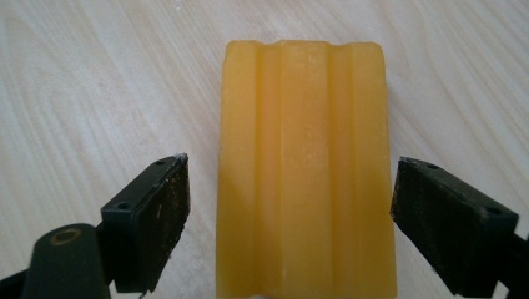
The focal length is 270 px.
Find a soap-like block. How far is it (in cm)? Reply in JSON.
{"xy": [306, 168], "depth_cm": 11.5}
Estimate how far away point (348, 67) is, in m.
0.123
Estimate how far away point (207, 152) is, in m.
0.144
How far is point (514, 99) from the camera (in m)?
0.152
